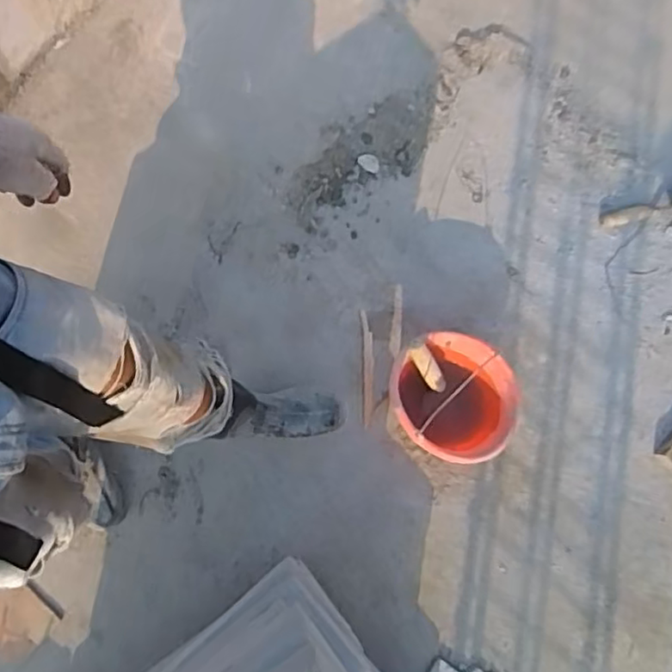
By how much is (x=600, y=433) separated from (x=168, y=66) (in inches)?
54.50

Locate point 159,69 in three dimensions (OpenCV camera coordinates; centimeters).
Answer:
(-46.5, -68.5, 162.3)

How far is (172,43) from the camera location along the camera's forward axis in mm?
1651

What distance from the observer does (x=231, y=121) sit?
159.8cm

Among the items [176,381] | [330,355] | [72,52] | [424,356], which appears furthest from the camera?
[72,52]

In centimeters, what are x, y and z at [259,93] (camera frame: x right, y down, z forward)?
(-20.9, -62.2, 164.8)

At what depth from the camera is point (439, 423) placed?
127.6cm

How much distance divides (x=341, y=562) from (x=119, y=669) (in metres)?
0.513

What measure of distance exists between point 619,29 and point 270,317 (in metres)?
1.307

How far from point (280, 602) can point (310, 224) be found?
0.857 metres

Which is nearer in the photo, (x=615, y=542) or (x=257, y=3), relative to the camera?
(x=615, y=542)

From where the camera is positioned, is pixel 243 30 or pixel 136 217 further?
pixel 243 30

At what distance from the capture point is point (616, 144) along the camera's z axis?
1.719 m

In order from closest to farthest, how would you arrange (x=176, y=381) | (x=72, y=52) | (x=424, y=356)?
(x=176, y=381)
(x=424, y=356)
(x=72, y=52)

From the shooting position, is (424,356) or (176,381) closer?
(176,381)

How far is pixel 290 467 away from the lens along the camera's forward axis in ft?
4.513

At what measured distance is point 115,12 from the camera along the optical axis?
171.6 centimetres

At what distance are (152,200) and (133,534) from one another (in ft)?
2.580

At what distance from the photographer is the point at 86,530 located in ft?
4.260

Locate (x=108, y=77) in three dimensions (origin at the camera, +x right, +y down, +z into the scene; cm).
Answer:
(-59.9, -67.0, 161.9)

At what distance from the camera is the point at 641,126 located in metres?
1.753

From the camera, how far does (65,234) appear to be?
1.477 meters

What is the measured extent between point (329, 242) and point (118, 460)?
0.706 metres
